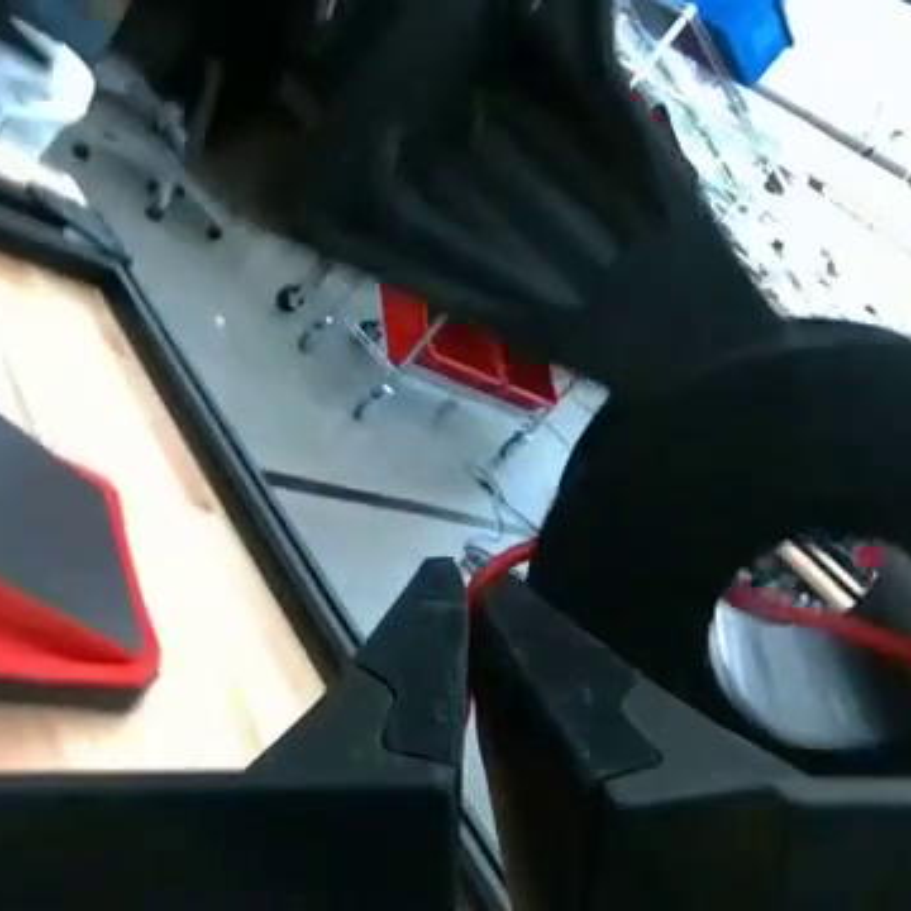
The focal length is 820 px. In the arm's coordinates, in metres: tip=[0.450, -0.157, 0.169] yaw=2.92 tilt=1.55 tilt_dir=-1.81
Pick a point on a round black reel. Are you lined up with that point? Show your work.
Round black reel: pixel (851, 431)
Spot straight below the gripper: below the picture
Gap right in the picture: about 0.027 m
Gap up in the picture: about 0.004 m
Picture right, in the arm's axes = (cos(yaw), sin(yaw)) = (cos(2.92), sin(2.92)) = (-0.976, 0.220)
Picture up, in the arm's axes = (-sin(yaw), cos(yaw)) = (-0.220, -0.976)
Move = gap right * picture right + gap up * picture up = 0.027 * (-0.976, 0.220) + 0.004 * (-0.220, -0.976) = (-0.027, 0.002) m
Target = tip + move = (0.450, -0.157) + (-0.027, 0.002) = (0.423, -0.155) m
Distance to move = sqrt((-0.027)^2 + 0.002^2) = 0.027 m
Lined up (within 0.02 m)? 0.027 >= 0.02, so no
